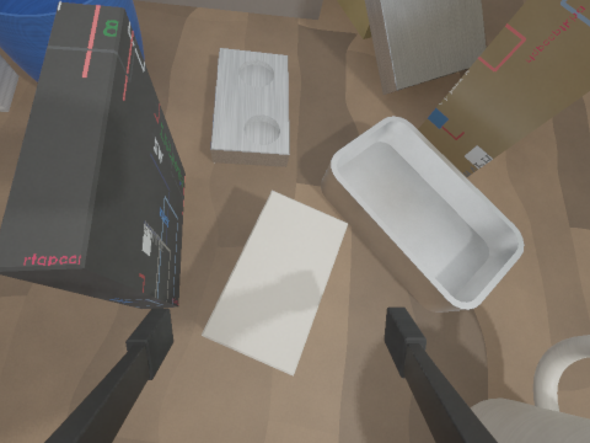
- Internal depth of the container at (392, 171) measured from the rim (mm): 23 mm
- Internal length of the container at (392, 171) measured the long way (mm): 109 mm
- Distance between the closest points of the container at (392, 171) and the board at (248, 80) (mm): 25 mm
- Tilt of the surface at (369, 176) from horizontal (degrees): 0 degrees
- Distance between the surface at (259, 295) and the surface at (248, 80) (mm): 152 mm
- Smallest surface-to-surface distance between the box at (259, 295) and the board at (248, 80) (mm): 36 mm
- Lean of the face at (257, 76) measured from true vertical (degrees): 90 degrees
